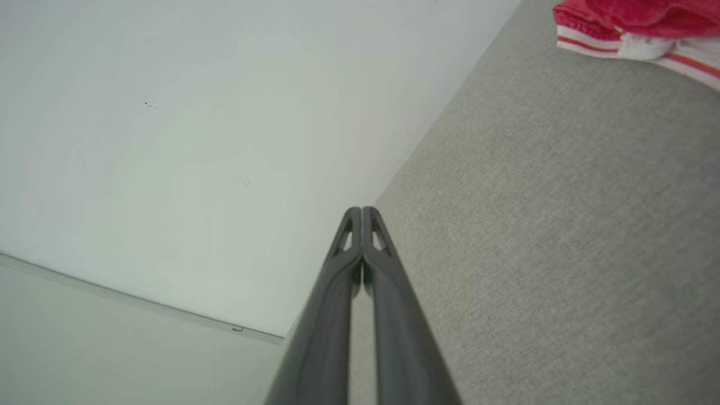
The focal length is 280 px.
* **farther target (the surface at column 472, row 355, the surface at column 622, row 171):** The surface at column 472, row 355
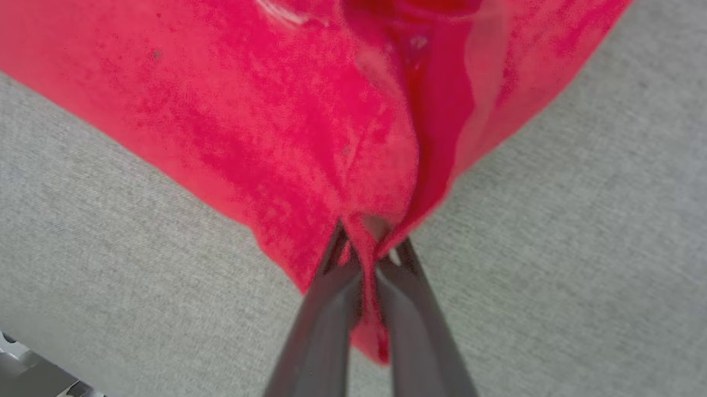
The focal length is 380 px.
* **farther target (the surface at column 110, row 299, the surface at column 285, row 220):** The surface at column 110, row 299
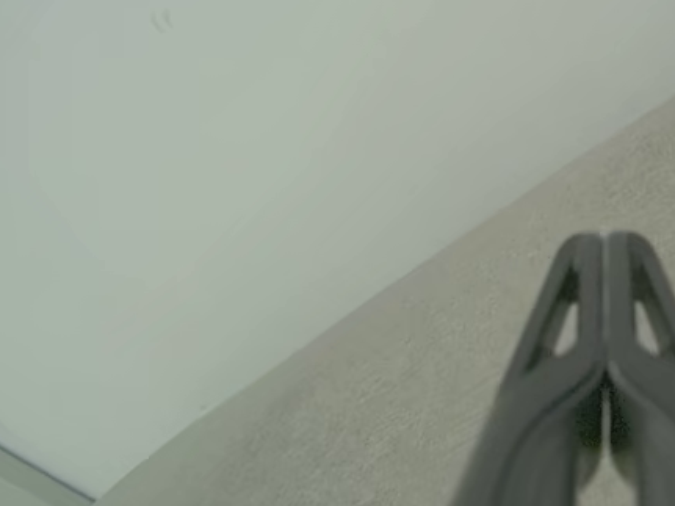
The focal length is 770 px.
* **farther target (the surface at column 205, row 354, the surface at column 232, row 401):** The surface at column 205, row 354
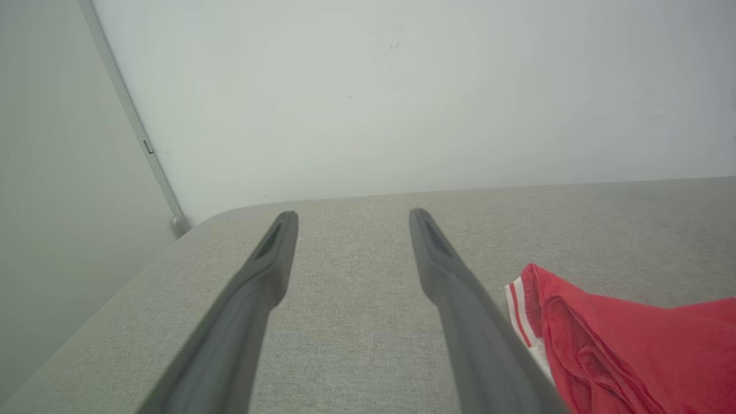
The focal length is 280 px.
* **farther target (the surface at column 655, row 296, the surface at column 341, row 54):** The surface at column 341, row 54
